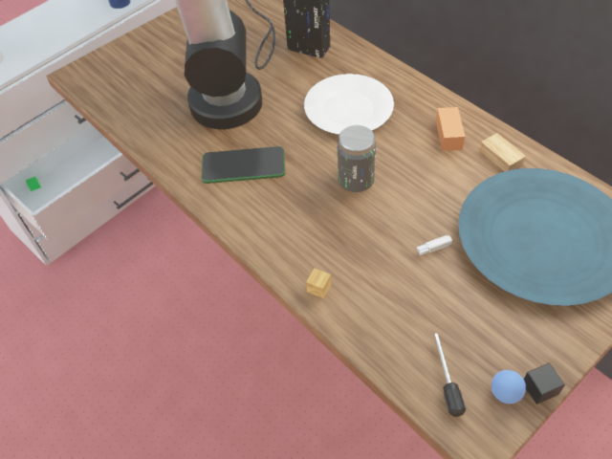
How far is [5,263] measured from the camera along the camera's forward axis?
210.3 cm

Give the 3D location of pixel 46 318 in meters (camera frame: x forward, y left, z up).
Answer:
(1.968, 0.796, -0.274)

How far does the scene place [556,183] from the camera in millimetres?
1051

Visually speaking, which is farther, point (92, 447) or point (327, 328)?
point (92, 447)

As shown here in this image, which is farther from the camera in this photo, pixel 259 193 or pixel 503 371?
pixel 259 193

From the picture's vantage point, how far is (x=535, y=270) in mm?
964

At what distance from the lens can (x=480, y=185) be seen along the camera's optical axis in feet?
3.441

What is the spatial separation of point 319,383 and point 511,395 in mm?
1027

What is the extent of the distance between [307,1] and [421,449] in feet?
3.757

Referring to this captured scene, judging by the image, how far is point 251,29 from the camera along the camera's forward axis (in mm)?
1368

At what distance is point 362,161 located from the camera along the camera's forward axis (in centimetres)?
101.2

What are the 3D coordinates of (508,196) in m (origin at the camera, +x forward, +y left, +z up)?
(1.047, -0.330, 0.054)

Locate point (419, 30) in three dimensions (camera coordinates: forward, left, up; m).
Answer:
(1.541, -0.272, 0.479)

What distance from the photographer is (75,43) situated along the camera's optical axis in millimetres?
1726

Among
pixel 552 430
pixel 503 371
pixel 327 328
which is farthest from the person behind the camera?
pixel 552 430

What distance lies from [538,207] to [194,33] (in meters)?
0.628

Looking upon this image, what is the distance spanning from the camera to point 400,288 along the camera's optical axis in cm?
96.1

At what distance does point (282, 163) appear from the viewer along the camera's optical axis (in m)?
1.116

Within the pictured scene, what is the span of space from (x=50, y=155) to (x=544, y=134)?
4.585 ft

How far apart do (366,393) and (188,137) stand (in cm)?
94.1

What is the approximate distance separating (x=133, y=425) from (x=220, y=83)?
1.063 metres

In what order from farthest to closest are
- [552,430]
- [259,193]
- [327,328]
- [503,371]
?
[552,430] > [259,193] > [327,328] > [503,371]
